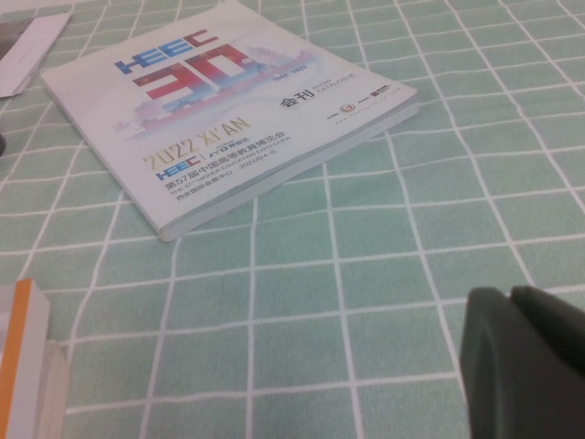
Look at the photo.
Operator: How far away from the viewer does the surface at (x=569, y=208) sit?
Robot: 310 mm.
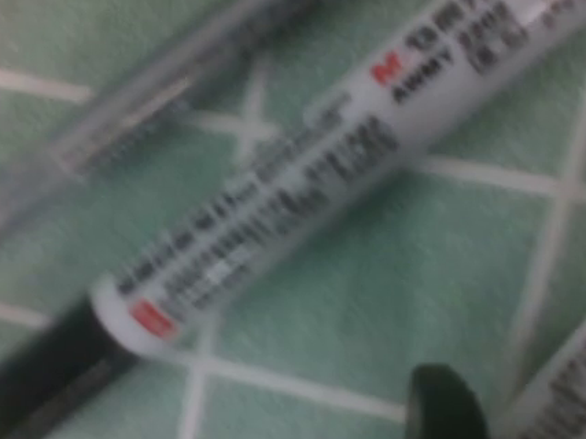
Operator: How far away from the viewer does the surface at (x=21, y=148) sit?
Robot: 136 mm.
